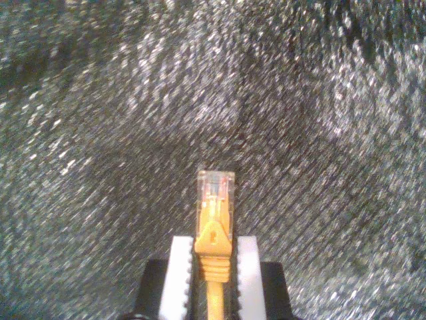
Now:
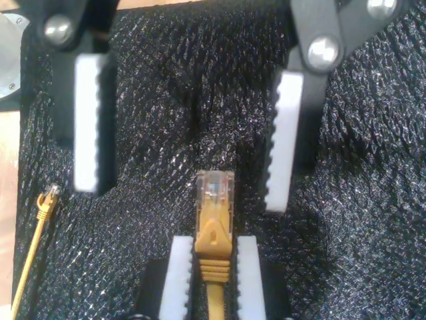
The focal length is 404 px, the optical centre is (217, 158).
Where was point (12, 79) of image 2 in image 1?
out of view
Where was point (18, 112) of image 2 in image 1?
out of view
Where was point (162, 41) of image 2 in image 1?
out of view
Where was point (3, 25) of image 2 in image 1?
out of view
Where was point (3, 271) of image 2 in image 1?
out of view
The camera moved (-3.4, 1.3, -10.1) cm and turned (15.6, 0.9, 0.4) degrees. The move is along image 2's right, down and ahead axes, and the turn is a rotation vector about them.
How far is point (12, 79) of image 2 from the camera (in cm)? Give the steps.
In image 1: out of view, so can't triangulate
Depth ≈ 47.3 cm
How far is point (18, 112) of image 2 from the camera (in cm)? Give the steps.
In image 1: out of view, so can't triangulate
Depth ≈ 46.4 cm
